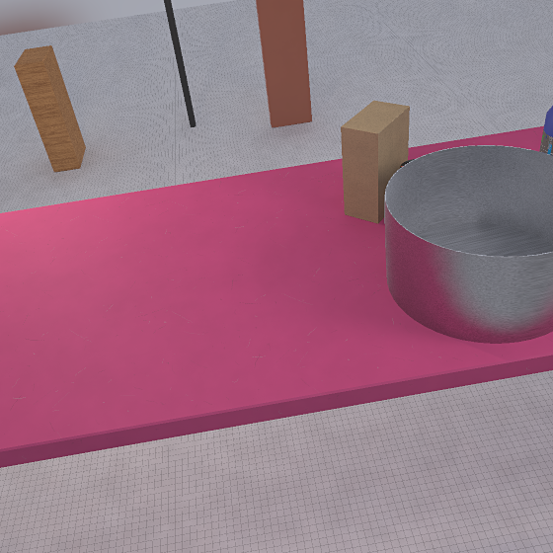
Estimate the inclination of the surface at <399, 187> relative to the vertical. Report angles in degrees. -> 0
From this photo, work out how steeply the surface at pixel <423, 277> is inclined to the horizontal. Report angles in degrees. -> 89
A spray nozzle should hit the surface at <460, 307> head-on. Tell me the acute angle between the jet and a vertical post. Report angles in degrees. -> 88
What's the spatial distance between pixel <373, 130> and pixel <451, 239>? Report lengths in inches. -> 7.2
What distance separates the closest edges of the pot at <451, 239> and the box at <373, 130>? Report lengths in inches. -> 2.3
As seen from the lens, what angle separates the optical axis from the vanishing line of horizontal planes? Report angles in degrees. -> 38
